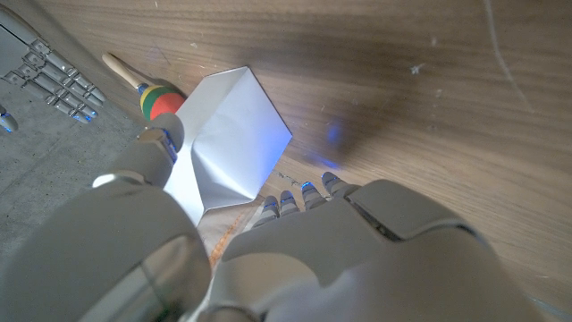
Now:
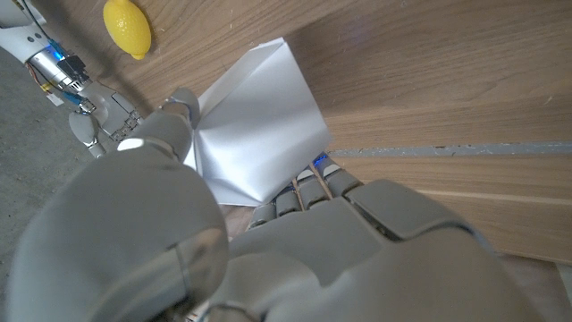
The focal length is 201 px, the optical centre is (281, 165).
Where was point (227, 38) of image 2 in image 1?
[155, 18]
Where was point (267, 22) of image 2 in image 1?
[214, 32]
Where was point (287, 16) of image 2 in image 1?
[245, 40]
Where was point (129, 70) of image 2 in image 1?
out of view
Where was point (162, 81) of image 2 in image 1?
[74, 18]
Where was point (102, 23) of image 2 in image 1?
out of view
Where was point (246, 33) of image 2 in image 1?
[183, 27]
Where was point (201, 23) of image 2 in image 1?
out of view
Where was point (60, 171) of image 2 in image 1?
out of view
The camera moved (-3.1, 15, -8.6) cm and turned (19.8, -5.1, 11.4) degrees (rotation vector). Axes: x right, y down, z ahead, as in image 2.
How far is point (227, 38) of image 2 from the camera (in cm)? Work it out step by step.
Match in image 1: (155, 18)
Lens distortion: small, but non-square pixels can throw off triangulation
Depth ≈ 31.0 cm
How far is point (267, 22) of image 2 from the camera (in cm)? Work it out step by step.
Match in image 1: (214, 32)
Lens distortion: small, but non-square pixels can throw off triangulation
Depth ≈ 26.8 cm
